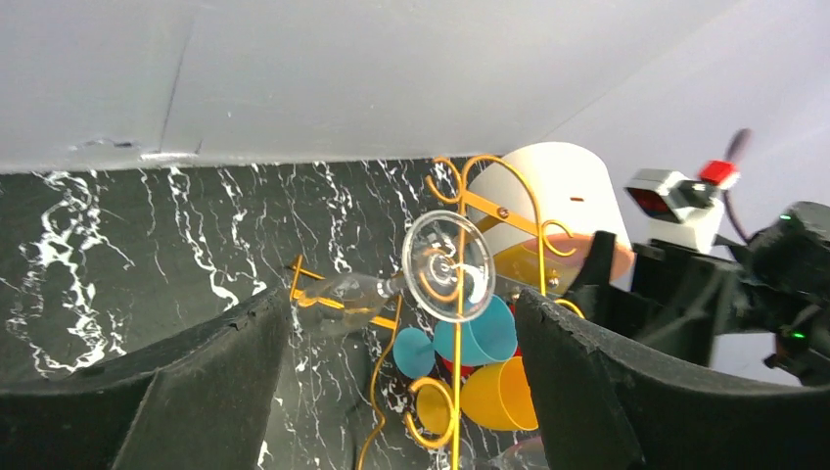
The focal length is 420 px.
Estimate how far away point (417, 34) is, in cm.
50.5
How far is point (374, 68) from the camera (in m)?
0.53
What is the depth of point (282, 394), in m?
0.50
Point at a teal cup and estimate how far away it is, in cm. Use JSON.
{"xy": [413, 352], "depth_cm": 62.8}
